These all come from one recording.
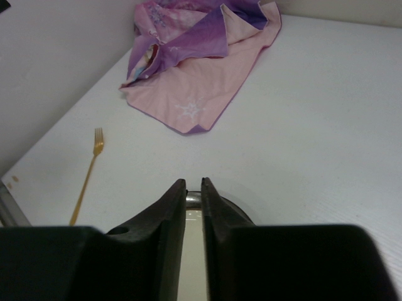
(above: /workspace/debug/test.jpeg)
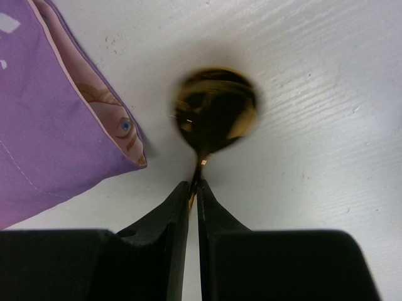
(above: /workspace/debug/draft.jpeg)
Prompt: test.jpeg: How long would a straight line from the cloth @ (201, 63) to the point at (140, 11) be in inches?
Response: approx. 10.6 inches

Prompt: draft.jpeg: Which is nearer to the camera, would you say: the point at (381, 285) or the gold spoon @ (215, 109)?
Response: the gold spoon @ (215, 109)

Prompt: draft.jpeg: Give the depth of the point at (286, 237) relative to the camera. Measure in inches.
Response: approx. 1.3 inches

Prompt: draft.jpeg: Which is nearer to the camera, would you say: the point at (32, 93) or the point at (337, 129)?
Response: the point at (32, 93)

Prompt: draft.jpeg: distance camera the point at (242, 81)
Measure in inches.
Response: approx. 4.4 inches

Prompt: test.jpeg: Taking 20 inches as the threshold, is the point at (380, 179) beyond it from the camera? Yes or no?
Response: no

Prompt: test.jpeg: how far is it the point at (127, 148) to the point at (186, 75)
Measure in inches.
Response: approx. 8.3 inches

